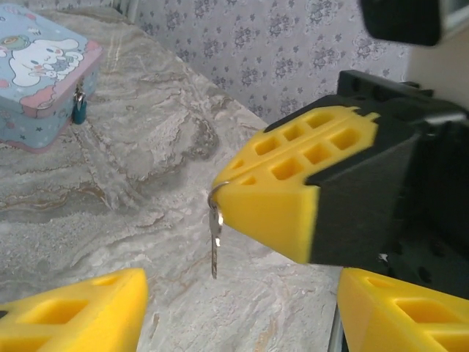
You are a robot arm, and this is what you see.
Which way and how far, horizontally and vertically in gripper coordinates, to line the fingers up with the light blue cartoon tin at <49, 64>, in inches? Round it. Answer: It's 9 in left and 2 in up in the gripper's frame.
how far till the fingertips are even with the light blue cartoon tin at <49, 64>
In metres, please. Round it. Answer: About 0.30 m, forward only.
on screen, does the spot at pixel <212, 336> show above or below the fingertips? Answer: The spot at pixel <212, 336> appears below the fingertips in the image.
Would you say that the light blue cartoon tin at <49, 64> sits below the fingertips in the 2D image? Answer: No.
